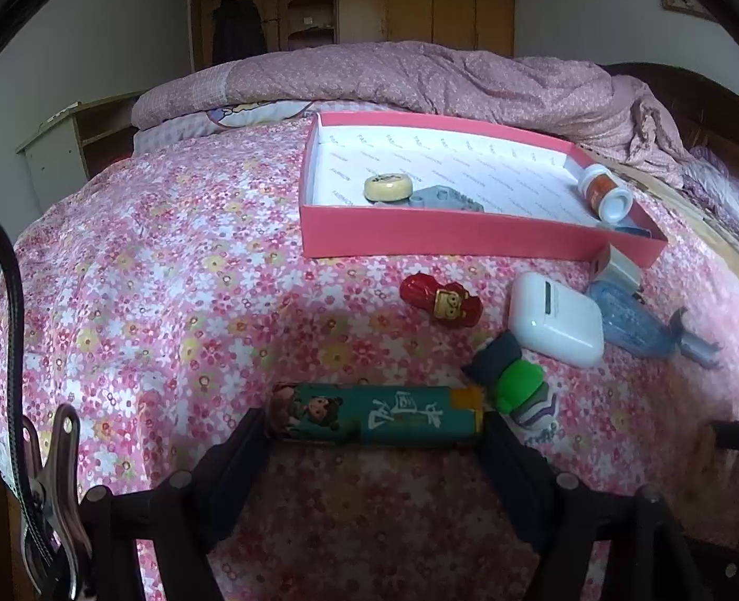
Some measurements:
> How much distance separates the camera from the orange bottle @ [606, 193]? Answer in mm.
206
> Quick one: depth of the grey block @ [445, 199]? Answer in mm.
206
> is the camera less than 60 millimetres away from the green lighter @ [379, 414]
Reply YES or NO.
NO
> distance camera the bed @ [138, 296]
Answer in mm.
151
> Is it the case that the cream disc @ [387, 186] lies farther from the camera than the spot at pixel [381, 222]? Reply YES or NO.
YES
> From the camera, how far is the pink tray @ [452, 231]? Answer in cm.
16.3
